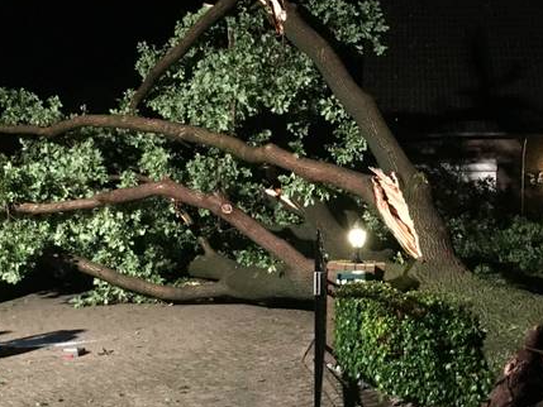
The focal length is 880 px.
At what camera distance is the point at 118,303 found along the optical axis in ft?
44.1

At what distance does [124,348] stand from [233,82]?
3.86 meters

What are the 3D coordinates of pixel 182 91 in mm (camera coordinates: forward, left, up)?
(12682, 1266, 1605)

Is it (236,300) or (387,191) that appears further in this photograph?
(236,300)

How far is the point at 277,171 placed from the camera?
12908 mm

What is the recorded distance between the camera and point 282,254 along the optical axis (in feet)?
36.0

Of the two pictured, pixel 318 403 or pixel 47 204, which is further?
pixel 47 204

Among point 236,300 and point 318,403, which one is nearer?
point 318,403

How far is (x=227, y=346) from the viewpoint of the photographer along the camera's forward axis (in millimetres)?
9915

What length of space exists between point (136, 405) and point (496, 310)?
3.30 m

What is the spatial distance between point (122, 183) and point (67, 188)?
770 millimetres

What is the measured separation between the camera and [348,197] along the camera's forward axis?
13301 mm

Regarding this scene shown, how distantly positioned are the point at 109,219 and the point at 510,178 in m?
12.0

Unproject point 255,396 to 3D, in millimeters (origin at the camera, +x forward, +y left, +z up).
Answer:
(7738, 143, -1691)

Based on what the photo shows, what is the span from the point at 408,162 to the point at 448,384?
3136 millimetres

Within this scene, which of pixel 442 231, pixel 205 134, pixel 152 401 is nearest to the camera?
pixel 152 401

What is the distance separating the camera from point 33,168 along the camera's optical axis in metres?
11.9

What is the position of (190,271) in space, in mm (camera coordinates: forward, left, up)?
(13406, 1222, -1025)

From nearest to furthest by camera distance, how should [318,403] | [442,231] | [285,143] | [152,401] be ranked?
[318,403] → [152,401] → [442,231] → [285,143]

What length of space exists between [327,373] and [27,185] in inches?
220

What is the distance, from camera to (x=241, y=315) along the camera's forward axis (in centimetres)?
1197

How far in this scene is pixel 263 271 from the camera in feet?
39.1

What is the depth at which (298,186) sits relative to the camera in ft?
37.3
